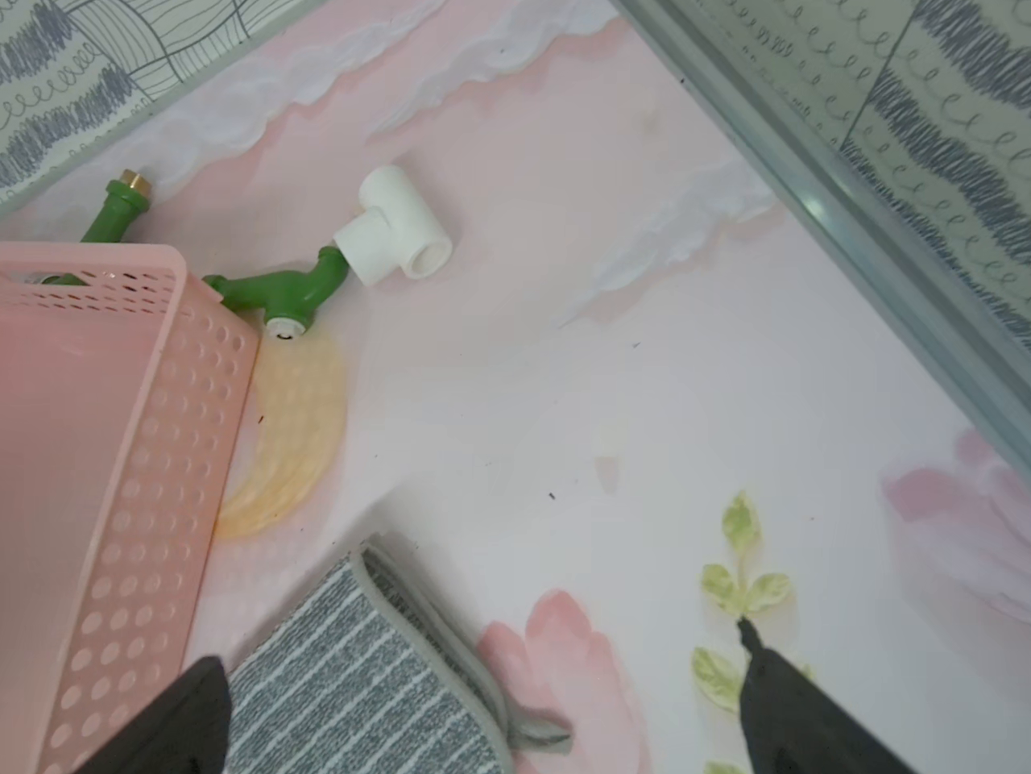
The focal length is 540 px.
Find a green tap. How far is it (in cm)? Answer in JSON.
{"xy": [287, 293], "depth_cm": 35.1}
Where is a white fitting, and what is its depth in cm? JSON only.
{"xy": [394, 236], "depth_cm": 33.9}
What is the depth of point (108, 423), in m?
0.380
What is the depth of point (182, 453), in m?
0.306
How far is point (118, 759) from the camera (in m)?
0.071
